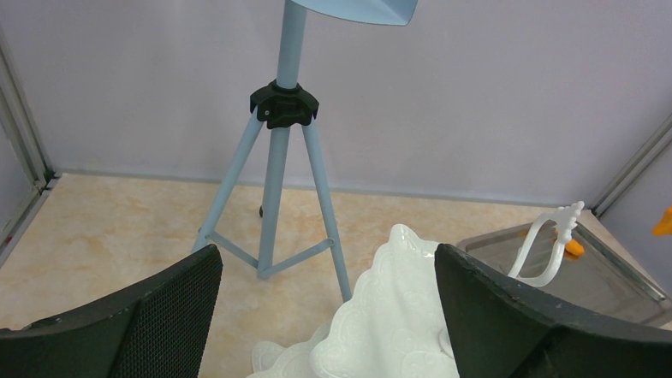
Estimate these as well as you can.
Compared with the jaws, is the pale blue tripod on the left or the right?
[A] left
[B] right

[A] left

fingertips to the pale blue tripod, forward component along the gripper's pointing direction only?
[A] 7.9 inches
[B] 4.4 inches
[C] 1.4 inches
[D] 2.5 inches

[A] 7.9 inches

